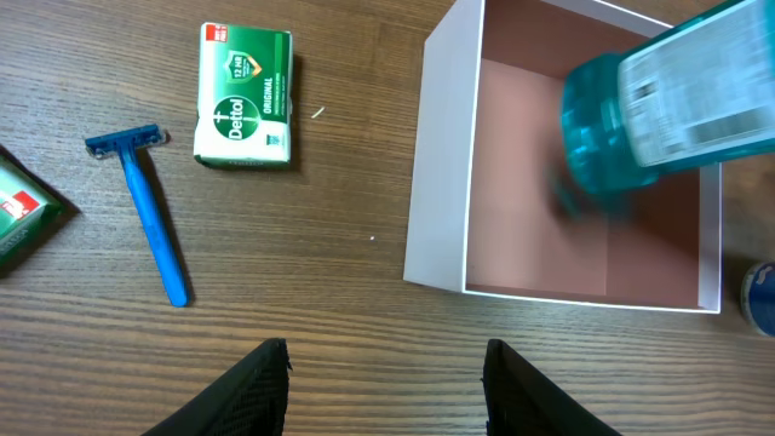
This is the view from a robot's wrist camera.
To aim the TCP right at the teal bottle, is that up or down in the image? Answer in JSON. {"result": "up"}
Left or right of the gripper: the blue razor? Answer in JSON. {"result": "left"}
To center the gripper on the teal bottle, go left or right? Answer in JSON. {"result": "right"}
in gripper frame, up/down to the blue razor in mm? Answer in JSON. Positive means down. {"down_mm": -10}
